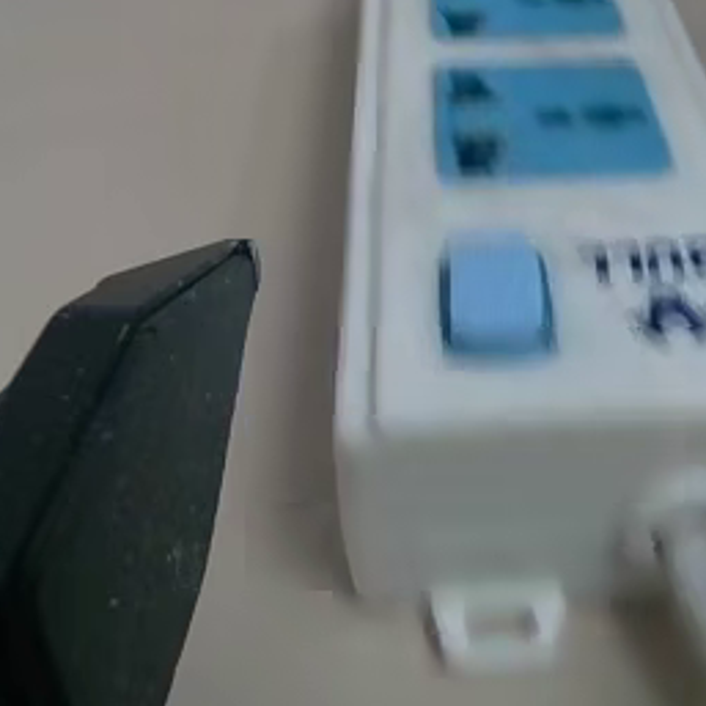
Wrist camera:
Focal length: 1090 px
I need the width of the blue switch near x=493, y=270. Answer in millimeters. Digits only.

12

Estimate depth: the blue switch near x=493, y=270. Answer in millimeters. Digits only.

126

